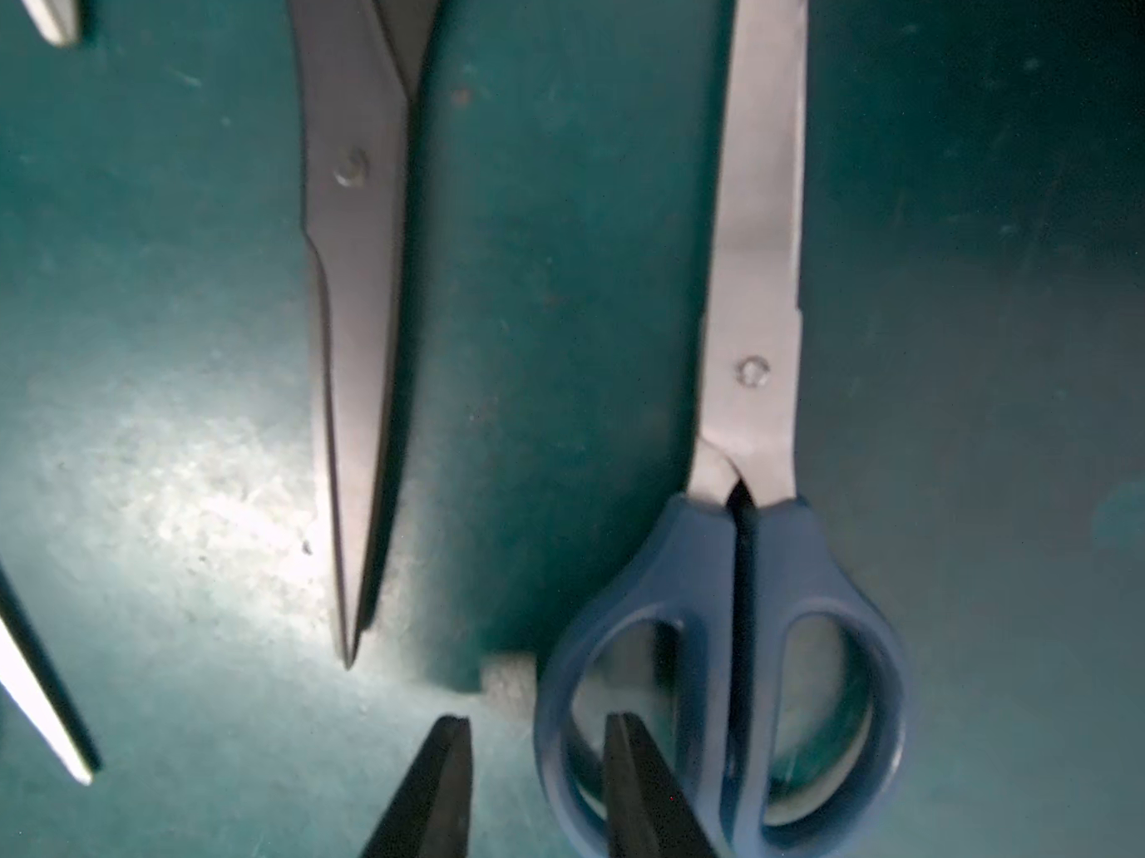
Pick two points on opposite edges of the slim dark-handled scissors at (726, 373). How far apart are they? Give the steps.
Physical size ≈ 12.6 cm
Edge pixels: (718, 830), (734, 17)
Size in pixels = √((734 − 718)² + (830 − 17)²) = 813 px
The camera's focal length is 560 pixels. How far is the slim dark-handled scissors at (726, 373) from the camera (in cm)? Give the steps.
Depth = focal length × physical size / size in pixels = 560 × 12.6 / 813 = 8.7 cm
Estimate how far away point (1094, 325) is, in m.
0.095
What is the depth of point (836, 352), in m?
0.095
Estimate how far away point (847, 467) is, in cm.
10.0
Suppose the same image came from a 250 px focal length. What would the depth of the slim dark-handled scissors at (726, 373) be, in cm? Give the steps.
Depth = focal length × physical size / size in pixels = 250 × 12.6 / 813 = 3.9 cm
